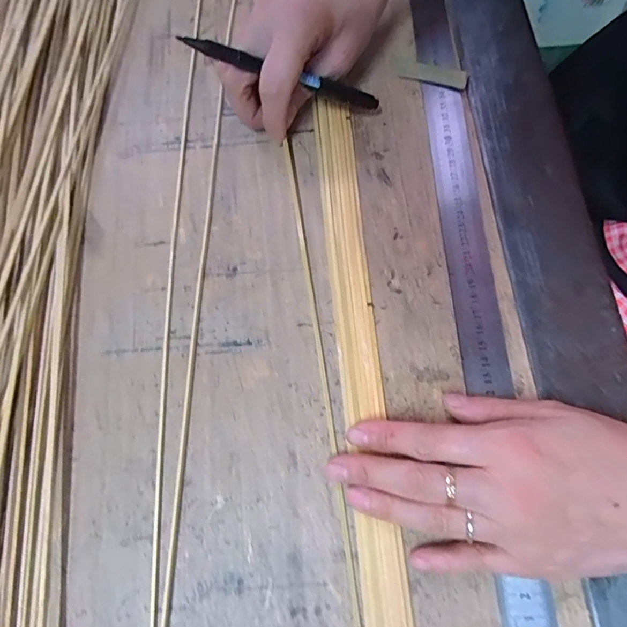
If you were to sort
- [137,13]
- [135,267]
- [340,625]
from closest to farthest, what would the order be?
[340,625], [135,267], [137,13]

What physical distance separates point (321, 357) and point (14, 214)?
0.714 ft

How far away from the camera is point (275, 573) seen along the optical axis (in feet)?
0.72

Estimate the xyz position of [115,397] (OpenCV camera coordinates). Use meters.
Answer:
(-0.120, 0.051, 0.250)

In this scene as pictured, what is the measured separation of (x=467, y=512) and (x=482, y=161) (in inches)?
8.88

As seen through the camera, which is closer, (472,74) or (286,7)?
(286,7)

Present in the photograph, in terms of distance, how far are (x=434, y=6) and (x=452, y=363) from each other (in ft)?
0.96

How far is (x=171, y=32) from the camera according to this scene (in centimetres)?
33.8

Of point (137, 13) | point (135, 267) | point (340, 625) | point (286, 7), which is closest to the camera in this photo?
point (340, 625)

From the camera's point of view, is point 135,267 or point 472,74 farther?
point 472,74

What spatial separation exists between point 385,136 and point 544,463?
0.761 feet

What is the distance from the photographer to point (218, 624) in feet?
0.71

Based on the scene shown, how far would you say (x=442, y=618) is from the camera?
21.2 cm

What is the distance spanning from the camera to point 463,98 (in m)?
0.30

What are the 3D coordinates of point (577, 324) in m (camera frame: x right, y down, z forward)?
(0.159, 0.007, 0.249)

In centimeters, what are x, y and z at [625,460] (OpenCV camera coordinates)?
(14.3, 6.8, 19.0)

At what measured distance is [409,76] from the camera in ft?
1.03

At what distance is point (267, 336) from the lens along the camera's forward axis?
259mm

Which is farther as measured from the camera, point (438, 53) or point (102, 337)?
point (438, 53)

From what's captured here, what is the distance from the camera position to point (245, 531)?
0.747ft

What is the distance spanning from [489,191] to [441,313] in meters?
0.10

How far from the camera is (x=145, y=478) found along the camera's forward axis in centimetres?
23.7

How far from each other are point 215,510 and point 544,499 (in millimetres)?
168
